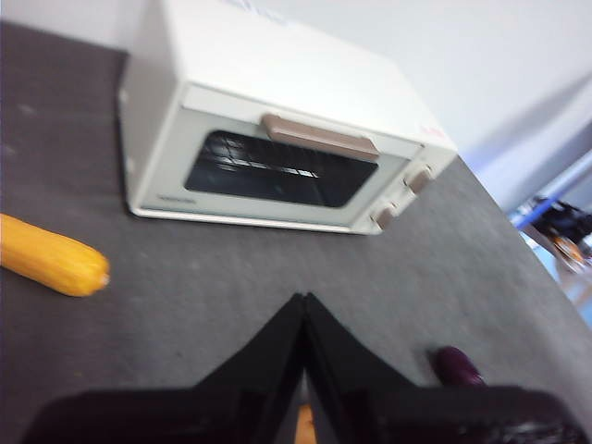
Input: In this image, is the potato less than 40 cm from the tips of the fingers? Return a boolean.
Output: True
